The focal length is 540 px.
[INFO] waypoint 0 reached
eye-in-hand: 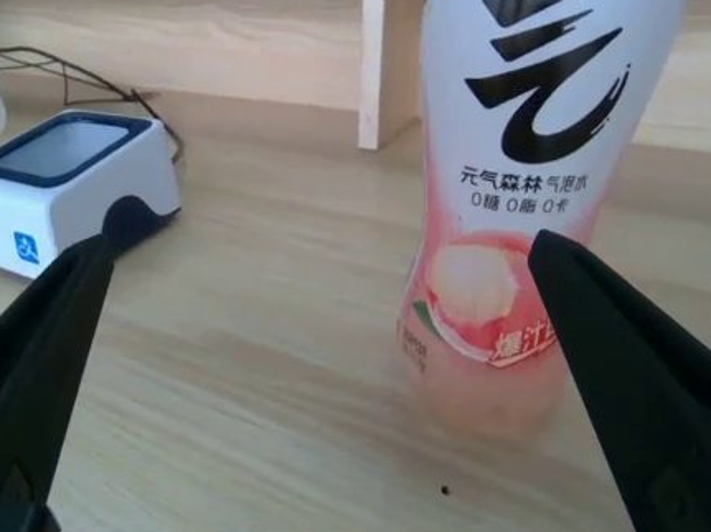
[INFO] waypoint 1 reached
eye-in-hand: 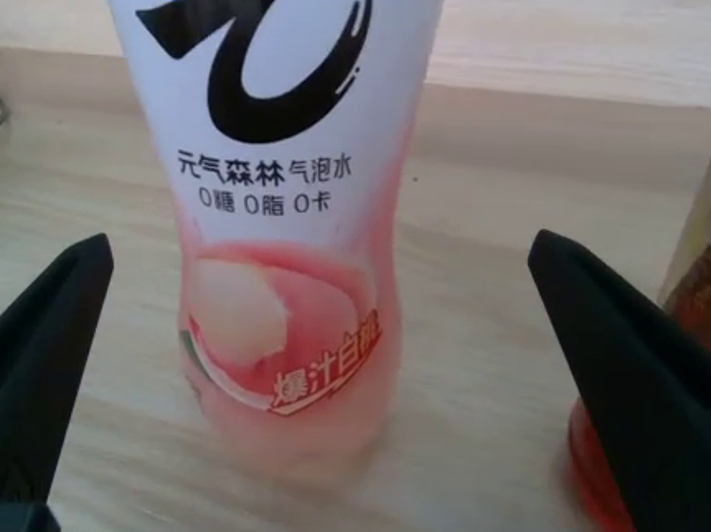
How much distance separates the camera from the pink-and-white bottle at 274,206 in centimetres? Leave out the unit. 11.5
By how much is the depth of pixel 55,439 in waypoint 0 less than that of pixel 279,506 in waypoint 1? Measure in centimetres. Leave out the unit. 10.0
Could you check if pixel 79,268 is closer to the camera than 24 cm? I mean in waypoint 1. yes
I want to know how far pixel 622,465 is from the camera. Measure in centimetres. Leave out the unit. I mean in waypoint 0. 9.5
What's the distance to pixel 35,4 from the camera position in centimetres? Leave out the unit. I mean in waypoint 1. 48.6
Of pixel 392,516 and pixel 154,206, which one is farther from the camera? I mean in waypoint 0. pixel 154,206
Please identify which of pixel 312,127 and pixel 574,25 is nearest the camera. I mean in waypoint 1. pixel 312,127
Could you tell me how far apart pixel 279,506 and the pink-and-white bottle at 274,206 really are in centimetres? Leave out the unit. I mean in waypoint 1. 11.9
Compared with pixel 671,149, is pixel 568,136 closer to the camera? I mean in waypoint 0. yes
